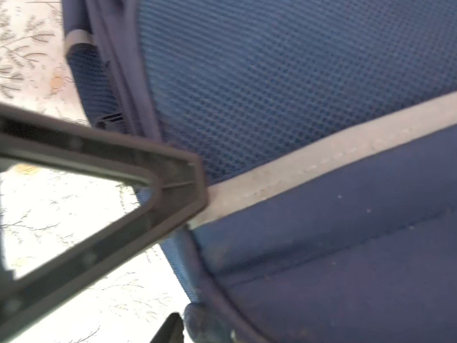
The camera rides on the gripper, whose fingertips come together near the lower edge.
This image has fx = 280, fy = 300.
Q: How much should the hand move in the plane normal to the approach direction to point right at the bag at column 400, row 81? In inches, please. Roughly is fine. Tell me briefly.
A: Move the gripper 2 in right and 3 in up.
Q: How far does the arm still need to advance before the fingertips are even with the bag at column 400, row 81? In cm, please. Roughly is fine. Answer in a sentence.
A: The remaining forward travel before the fingers are even with the bag at column 400, row 81 is 2 cm.
